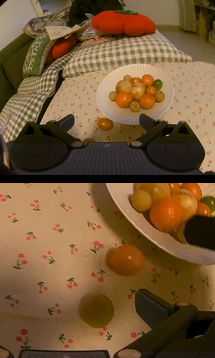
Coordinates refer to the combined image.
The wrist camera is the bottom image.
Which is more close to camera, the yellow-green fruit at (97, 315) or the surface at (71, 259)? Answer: Should be the yellow-green fruit at (97, 315).
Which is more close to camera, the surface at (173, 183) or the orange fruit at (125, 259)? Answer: Should be the orange fruit at (125, 259).
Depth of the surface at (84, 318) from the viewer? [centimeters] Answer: Its depth is about 20.1 cm.
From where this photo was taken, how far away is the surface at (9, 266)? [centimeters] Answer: It's 20.1 cm away.
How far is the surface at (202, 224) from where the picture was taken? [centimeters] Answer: 11.8 cm, roughly.
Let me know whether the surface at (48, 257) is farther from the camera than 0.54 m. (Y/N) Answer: N
